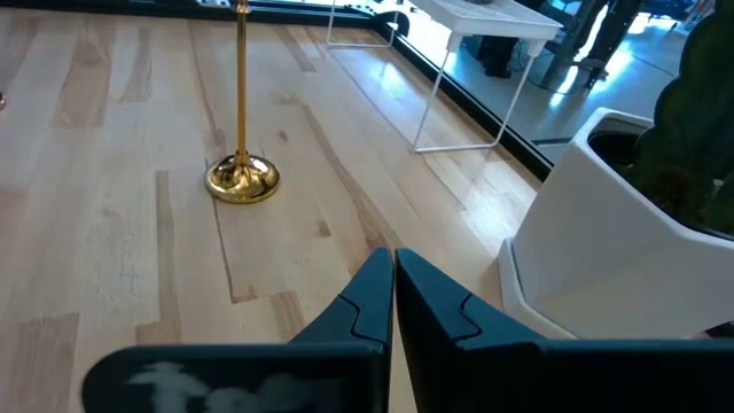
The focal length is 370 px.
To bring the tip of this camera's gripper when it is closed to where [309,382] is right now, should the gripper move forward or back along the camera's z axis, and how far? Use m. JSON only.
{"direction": "back", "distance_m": 0.075}

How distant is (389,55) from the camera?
66.3cm

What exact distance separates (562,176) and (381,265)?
0.582 feet

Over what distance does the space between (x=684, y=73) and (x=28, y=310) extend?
39.6 cm

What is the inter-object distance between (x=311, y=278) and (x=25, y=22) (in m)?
0.565

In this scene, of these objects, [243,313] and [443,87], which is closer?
[243,313]

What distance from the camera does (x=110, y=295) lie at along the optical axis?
0.240 metres

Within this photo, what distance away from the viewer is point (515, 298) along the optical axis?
286 mm

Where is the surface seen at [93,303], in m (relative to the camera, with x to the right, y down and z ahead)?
(-0.172, 0.063, 0.233)

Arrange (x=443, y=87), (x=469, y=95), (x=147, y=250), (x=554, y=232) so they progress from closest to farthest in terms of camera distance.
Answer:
(x=554, y=232) < (x=147, y=250) < (x=469, y=95) < (x=443, y=87)

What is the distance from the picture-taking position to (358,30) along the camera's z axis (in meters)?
0.742

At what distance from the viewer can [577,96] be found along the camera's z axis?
115.87 inches

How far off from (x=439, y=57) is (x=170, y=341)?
0.603 m

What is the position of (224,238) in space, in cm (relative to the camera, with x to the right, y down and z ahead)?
(-11.1, 2.7, 29.2)

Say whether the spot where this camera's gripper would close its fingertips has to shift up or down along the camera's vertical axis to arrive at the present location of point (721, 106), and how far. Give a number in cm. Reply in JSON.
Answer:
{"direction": "up", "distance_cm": 6.8}

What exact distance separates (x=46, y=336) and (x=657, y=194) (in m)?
0.364

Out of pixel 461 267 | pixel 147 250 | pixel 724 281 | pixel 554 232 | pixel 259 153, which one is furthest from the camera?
pixel 259 153

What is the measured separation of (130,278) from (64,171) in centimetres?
13.7

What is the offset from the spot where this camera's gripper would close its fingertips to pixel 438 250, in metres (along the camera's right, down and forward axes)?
(0.054, 0.022, 0.216)

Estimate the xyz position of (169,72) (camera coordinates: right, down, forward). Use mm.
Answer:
(-251, -167, 473)

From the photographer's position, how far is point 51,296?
232mm

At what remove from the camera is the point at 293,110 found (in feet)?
1.506

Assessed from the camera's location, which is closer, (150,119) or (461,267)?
(461,267)

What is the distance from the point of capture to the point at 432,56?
649 millimetres

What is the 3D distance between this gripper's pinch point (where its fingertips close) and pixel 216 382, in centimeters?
7.9

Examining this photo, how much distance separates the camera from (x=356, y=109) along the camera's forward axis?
489 mm
